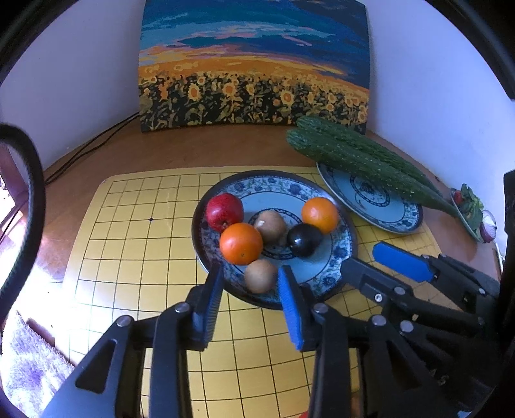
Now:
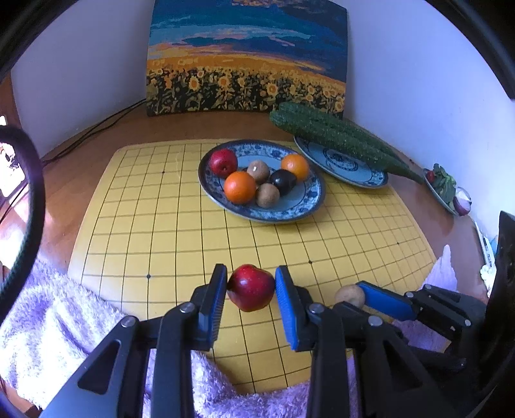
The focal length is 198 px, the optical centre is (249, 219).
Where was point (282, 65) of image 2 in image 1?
[298, 68]
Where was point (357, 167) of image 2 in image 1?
[388, 200]
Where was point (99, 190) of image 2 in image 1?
[80, 240]
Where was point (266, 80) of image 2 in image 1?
[279, 87]
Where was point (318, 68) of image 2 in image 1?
[339, 73]
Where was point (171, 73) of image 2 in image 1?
[166, 81]
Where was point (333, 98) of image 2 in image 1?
[356, 107]
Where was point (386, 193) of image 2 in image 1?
[419, 233]
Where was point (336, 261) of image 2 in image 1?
hidden
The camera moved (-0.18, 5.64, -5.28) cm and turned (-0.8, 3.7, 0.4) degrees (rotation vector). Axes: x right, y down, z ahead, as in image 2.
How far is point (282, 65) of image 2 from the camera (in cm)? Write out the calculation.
Match in image 1: (298, 68)
Lens distortion: too large to triangulate
Estimated depth ~ 34.5 cm
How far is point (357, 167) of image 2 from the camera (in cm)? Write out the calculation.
Match in image 1: (388, 200)
Lens distortion: too large to triangulate
Estimated depth ~ 29.2 cm
